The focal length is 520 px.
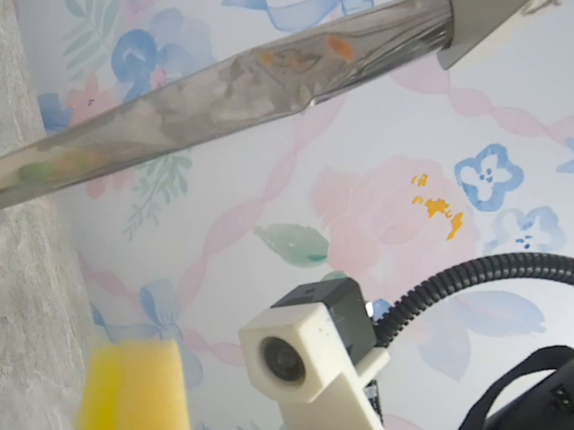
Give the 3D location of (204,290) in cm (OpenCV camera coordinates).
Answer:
(-10.5, 8.9, 65.5)

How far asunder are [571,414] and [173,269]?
489mm

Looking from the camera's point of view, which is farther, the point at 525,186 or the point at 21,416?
the point at 525,186

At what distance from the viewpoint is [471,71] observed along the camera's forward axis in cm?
65.3

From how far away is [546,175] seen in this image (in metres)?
0.649

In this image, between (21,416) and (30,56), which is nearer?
(21,416)

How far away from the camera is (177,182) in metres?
0.659

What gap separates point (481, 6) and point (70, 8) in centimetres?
57.9

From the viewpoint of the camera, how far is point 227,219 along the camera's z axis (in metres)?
0.656

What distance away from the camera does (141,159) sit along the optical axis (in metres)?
0.271

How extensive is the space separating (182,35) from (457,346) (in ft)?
1.521

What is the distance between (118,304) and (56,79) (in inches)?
11.41

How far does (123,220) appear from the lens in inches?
25.92

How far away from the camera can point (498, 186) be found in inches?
25.56

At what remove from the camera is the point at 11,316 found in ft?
1.334

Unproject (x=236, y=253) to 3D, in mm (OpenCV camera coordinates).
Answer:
(-65, 45, 655)

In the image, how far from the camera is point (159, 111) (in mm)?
265

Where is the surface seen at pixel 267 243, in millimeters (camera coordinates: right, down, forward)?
(-29, 33, 654)

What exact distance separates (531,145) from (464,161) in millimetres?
60

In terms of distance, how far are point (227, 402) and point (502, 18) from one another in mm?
539
